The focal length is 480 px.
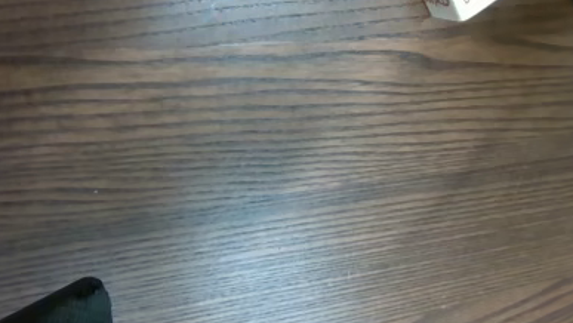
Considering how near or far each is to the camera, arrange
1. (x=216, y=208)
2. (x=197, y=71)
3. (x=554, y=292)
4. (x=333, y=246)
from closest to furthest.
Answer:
1. (x=197, y=71)
2. (x=216, y=208)
3. (x=333, y=246)
4. (x=554, y=292)

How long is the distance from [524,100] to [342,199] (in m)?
0.11

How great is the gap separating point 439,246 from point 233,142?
0.13m

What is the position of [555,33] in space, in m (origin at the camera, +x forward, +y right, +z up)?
(0.237, 0.144, 0.069)

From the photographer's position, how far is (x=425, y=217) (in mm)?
259

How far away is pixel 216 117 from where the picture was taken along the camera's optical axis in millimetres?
214

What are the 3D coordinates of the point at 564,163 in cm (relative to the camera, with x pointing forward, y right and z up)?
(27.0, 16.8, -0.2)

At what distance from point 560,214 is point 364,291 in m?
0.13

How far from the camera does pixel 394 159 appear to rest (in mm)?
242

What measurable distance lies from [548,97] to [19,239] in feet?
0.87

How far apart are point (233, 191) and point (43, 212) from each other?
7.6 centimetres

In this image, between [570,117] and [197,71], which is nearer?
[197,71]

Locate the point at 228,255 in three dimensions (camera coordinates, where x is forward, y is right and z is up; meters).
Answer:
(0.239, -0.027, -0.045)

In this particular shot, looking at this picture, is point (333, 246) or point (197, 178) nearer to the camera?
point (197, 178)

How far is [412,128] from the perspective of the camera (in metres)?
0.24

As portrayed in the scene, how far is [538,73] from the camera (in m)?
0.24

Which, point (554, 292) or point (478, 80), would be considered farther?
point (554, 292)

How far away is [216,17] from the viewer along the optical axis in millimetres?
199

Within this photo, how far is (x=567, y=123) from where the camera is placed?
0.26 meters

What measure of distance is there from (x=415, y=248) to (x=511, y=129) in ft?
0.28

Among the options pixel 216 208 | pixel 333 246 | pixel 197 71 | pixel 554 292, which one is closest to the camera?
pixel 197 71

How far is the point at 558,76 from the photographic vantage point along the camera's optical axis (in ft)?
0.81

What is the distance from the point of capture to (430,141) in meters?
0.24
